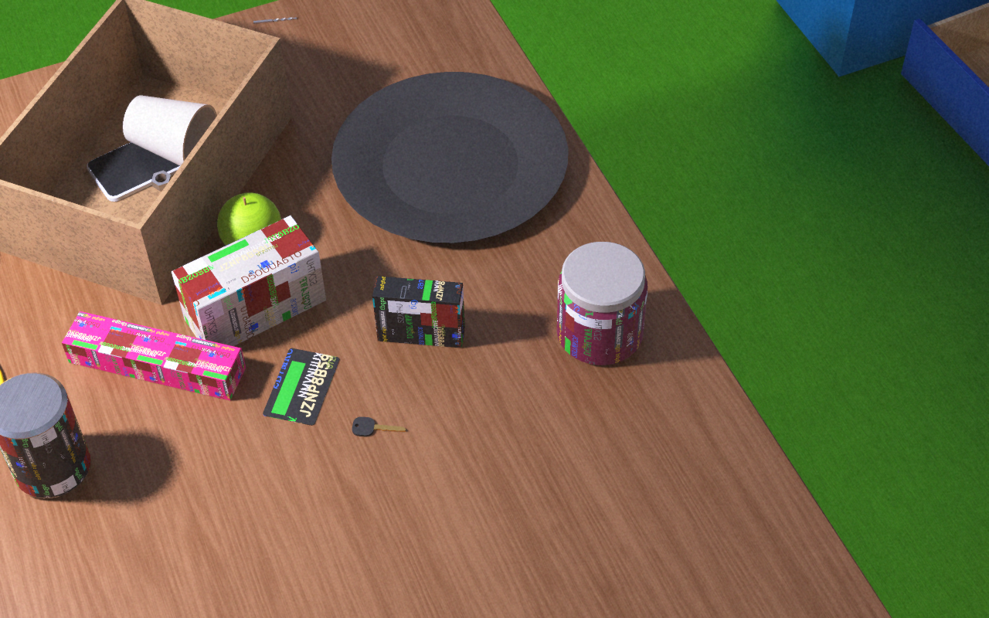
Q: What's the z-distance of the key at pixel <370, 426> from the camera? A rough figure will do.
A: I'd estimate 1.6 m.
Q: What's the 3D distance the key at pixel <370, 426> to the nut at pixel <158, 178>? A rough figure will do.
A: Estimated: 0.4 m.
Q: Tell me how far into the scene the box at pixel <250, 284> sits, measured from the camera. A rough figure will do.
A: The box at pixel <250, 284> sits about 1.6 m away.
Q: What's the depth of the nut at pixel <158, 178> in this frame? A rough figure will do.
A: Approximately 1.8 m.
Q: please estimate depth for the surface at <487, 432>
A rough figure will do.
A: Somewhere near 1.6 m.
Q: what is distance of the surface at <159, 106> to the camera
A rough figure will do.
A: The camera is 1.7 m from the surface at <159, 106>.
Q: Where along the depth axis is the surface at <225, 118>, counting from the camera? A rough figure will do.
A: Estimated at 1.7 m.
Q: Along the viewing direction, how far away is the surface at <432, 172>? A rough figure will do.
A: The surface at <432, 172> sits about 1.8 m away.
